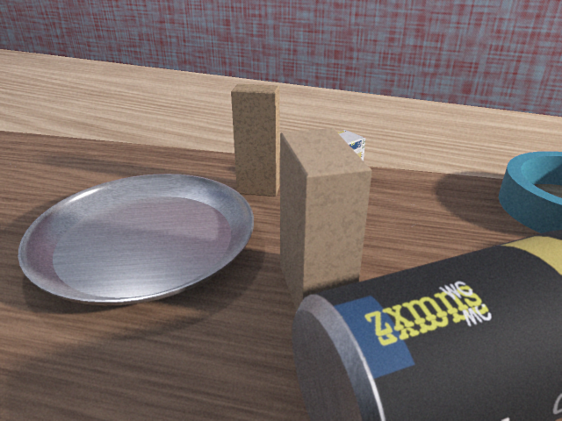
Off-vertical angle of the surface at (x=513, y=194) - 0 degrees
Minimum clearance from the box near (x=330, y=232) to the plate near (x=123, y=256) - 20 millimetres
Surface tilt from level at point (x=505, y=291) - 11 degrees
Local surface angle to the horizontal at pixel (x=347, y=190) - 90 degrees
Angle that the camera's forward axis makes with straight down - 58 degrees
